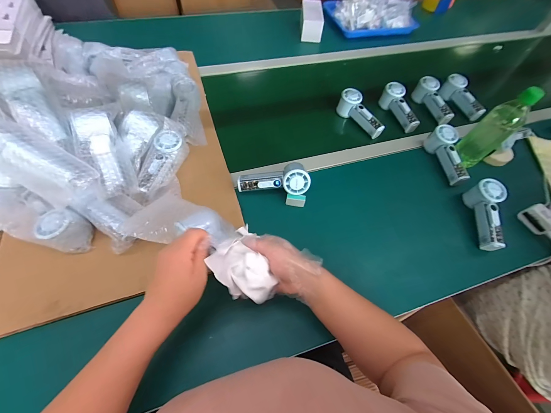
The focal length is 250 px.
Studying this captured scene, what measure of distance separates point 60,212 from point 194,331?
30.9 centimetres

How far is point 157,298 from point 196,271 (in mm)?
57

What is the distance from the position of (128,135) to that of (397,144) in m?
0.704

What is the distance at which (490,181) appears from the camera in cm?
54.4

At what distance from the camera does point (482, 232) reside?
537 millimetres

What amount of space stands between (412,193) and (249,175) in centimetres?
48.0

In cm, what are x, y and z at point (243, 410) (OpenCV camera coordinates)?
(-3.2, 20.1, 24.4)

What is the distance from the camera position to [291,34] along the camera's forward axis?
1.048 m

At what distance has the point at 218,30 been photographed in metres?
1.149

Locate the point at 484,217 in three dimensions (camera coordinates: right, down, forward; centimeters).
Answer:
(45.5, 2.3, 53.8)

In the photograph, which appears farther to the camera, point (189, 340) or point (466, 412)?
point (189, 340)

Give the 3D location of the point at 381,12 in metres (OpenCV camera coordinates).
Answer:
(0.396, -0.728, 0.929)

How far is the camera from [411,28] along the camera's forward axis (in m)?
0.931

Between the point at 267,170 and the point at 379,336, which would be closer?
the point at 379,336

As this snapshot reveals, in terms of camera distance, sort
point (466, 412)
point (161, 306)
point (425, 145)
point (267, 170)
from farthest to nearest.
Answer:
1. point (267, 170)
2. point (425, 145)
3. point (161, 306)
4. point (466, 412)

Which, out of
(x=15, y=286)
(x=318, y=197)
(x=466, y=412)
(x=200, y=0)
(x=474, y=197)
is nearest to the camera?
(x=466, y=412)

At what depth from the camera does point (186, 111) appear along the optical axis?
1.995ft

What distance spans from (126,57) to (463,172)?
91.0 centimetres

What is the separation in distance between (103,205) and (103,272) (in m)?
0.120

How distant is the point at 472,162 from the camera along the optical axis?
63.0 centimetres

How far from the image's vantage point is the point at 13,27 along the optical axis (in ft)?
1.983

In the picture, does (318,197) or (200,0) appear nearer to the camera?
(318,197)

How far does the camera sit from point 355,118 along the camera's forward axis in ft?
2.258
